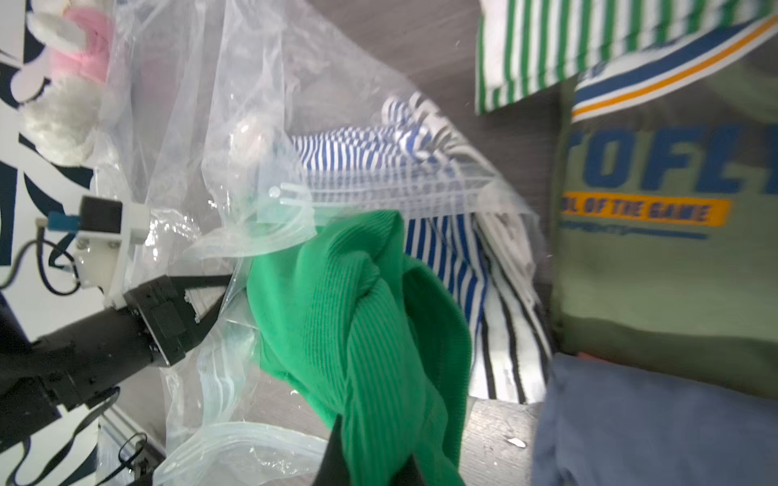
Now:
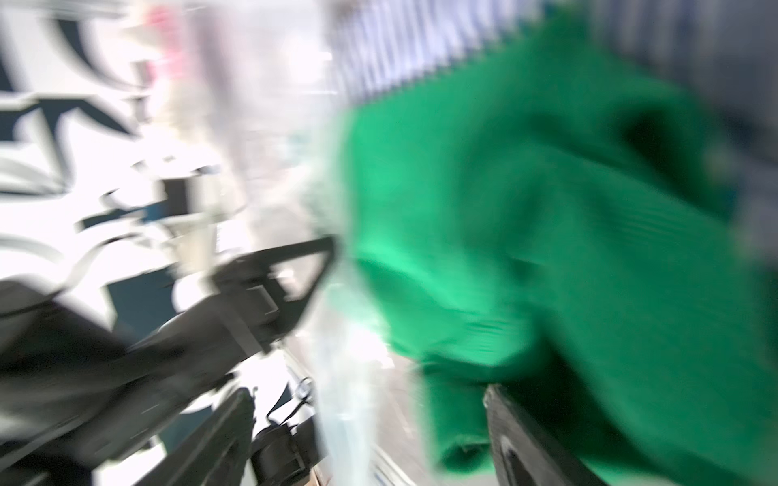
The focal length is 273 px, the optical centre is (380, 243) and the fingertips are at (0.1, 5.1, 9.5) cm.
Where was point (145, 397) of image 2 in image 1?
[31, 397]
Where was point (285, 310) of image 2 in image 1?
[190, 328]
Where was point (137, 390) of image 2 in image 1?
[26, 389]
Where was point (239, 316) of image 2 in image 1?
[157, 326]
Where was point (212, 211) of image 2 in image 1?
[133, 235]
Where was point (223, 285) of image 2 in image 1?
[143, 299]
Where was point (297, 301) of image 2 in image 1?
[201, 321]
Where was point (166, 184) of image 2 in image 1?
[89, 200]
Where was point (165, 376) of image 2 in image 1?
[56, 378]
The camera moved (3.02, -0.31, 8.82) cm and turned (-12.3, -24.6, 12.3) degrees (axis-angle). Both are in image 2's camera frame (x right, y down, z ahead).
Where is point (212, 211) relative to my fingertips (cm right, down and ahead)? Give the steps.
In image 1: (133, 235)
Lens distortion: small
Corrected for the turn = (133, 235) rotated by (12.3, 24.6, -12.3) degrees = (289, 214)
Parallax in x = 289 - 212 = 77 px
Pixels from centre = 289 - 380 = -91 px
Depth = (focal length · move right - pixels from centre · move ahead) / parallax = (273 · 3.02 - (-91) · 8.82) / 77 = (824.46 - (-802.62)) / 77 = 1627.08 / 77 = 21.1 cm
Right of the camera ≈ -13.0 cm
Down from the camera ≈ -2.3 cm
Offset = (right, down, depth) - fingertips = (-13.0, -2.3, 21.1) - (0.1, 5.1, 9.5) = (-13.1, -7.4, 11.6) cm
Between the fingers? no
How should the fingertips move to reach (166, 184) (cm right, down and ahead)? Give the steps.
In image 1: (89, 200)
Lens distortion: small
Corrected for the turn = (89, 200) rotated by (12.3, 24.6, -12.3) degrees = (257, 196)
Parallax in x = 257 - 166 = 91 px
Pixels from centre = 257 - 380 = -123 px
Depth = (focal length · move right - pixels from centre · move ahead) / parallax = (273 · 3.02 - (-123) · 8.82) / 91 = (824.46 - (-1084.86)) / 91 = 1909.32 / 91 = 21.0 cm
Right of the camera ≈ -16.5 cm
Down from the camera ≈ -4.3 cm
Offset = (right, down, depth) - fingertips = (-16.5, -4.3, 21.0) - (0.1, 5.1, 9.5) = (-16.6, -9.4, 11.5) cm
Between the fingers? no
